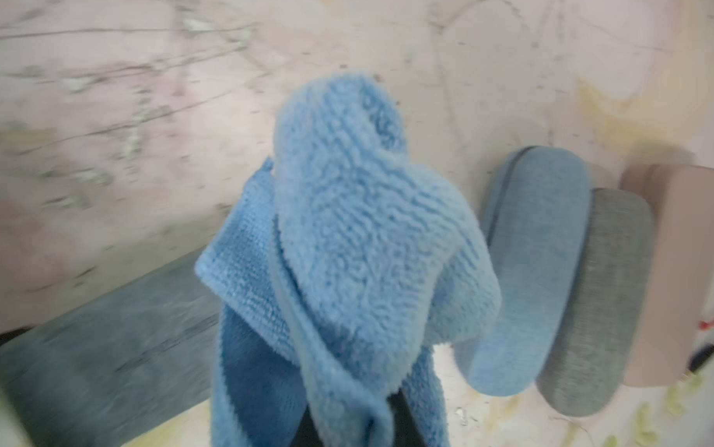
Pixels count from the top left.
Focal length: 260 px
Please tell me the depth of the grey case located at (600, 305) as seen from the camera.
approximately 0.187 metres
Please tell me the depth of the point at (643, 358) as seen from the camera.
approximately 0.217 metres
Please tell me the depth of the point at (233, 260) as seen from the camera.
approximately 0.087 metres
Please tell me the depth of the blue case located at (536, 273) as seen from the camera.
approximately 0.174 metres
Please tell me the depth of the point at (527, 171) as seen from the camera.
approximately 0.168 metres
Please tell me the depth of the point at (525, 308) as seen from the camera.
approximately 0.176 metres
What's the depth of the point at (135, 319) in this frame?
approximately 0.131 metres
